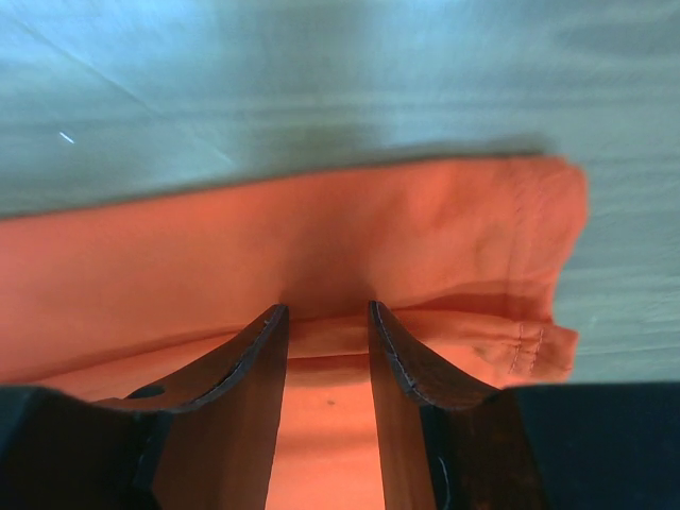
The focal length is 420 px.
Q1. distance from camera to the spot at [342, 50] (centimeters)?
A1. Approximately 11.3 cm.

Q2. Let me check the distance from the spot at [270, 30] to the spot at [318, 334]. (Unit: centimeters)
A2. Close to 10.1 cm.

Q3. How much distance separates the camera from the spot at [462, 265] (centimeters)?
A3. Roughly 14.9 cm.

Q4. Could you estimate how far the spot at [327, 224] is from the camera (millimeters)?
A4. Somewhere near 140 mm.

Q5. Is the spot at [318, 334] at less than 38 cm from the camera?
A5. yes

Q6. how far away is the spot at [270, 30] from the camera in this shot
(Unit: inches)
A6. Roughly 4.3 in.

